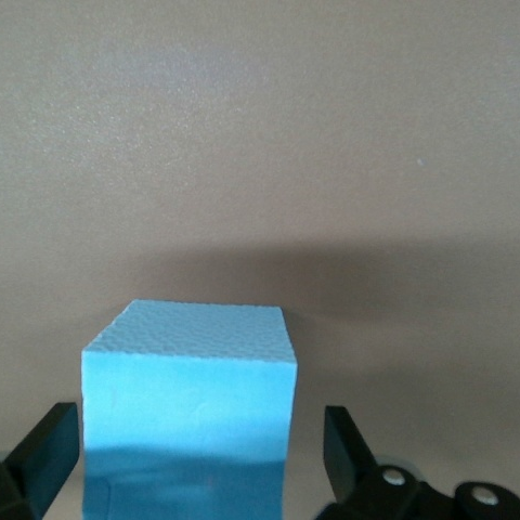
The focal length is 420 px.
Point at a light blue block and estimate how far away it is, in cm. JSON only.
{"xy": [190, 381], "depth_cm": 10.9}
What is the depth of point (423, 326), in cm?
16.7
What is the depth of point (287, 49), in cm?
15.3
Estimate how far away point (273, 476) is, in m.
0.112
